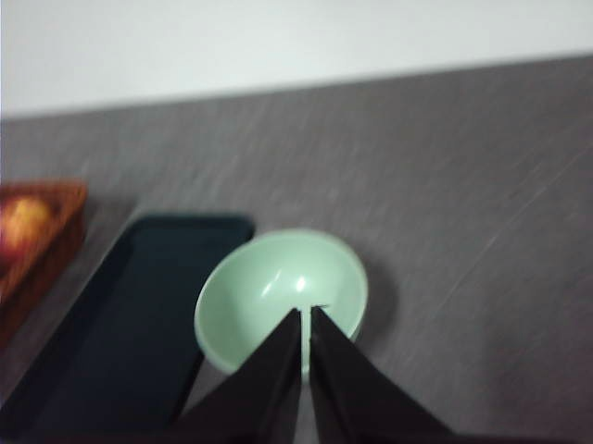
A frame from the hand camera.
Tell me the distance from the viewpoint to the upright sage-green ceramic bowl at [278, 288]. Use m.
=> The camera is 0.396 m from the upright sage-green ceramic bowl at [278, 288].
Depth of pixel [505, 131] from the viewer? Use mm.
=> Looks like 497 mm.
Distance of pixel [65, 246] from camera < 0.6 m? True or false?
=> True.
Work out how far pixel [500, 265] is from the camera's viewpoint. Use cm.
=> 36.9 cm or so.
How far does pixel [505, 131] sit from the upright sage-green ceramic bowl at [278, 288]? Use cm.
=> 32.8 cm
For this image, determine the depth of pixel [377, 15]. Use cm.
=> 59.9 cm or so.
